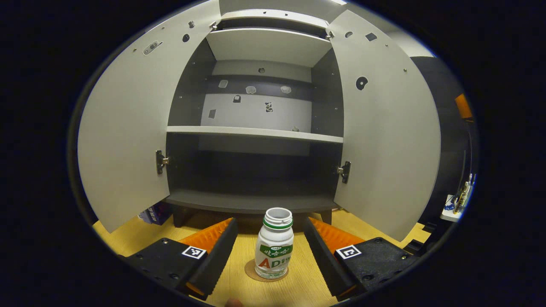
How much further from the lens than the bottle at (274, 243) is the cabinet at (254, 132)? Report lengths in inches. A rough figure will do.
6 inches
Do you think the point at (262, 195) or the point at (214, 144) is closer to the camera?
the point at (262, 195)
What's the distance from my viewpoint to the point at (288, 118)? Report lengths in inches. A rough figure will do.
23 inches
Tell me by how much the point at (251, 171) is farther from the camera than the point at (308, 220). Report lengths in inches. A rough figure will do.
16 inches
Quick one: depth of the point at (313, 191)? Report lengths in inches. A rough figure will do.
17 inches
What's the distance to the point at (164, 94) from the camera position? Report lengths in inches. A rough figure will do.
8 inches
